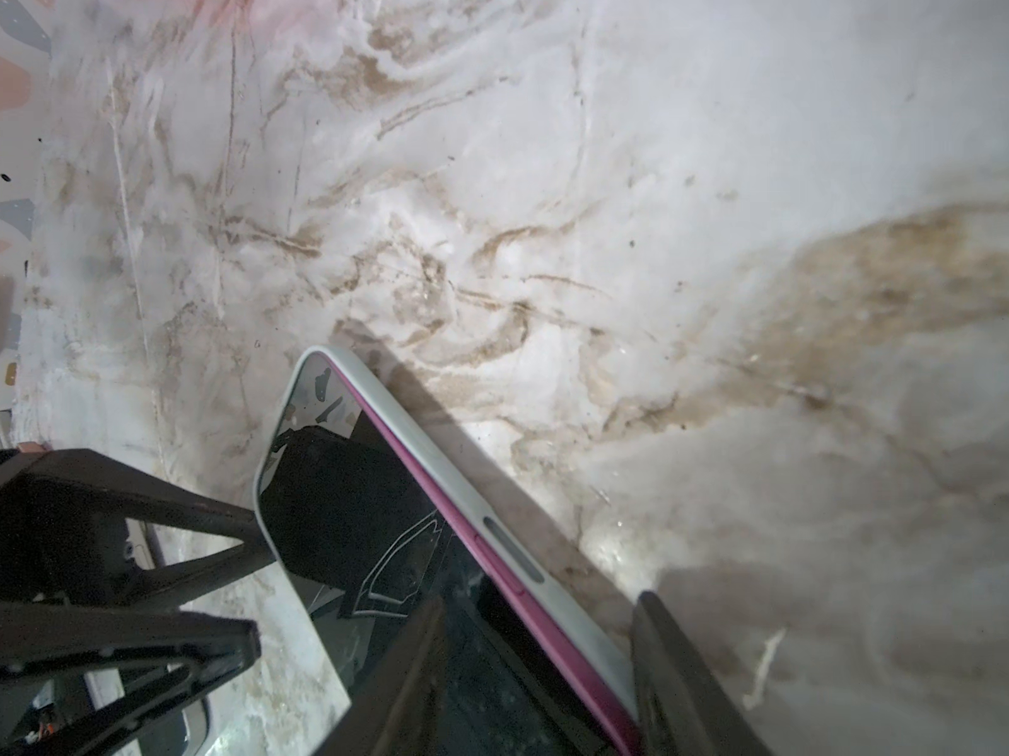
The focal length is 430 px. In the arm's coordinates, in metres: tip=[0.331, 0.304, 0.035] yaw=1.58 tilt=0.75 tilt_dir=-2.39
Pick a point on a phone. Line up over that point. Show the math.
Phone: pixel (381, 528)
Spot straight below the gripper: (540, 613)
Gap right in the picture ≈ -0.055 m
Gap up in the picture ≈ 0.011 m
Picture right, in the arm's axes = (cos(yaw), sin(yaw)) = (cos(1.58), sin(1.58)) = (-0.009, 1.000)
Picture up, in the arm's axes = (-sin(yaw), cos(yaw)) = (-1.000, -0.009)
Move = gap right × picture right + gap up × picture up = -0.055 × (-0.009, 1.000) + 0.011 × (-1.000, -0.009) = (-0.011, -0.055) m
Goal = tip + move = (0.331, 0.304) + (-0.011, -0.055) = (0.320, 0.249) m
Length of the move = √((-0.011)² + (-0.055)²) = 0.056 m
Lined up already (within 0.02 m)? 0.056 ≥ 0.02, so no
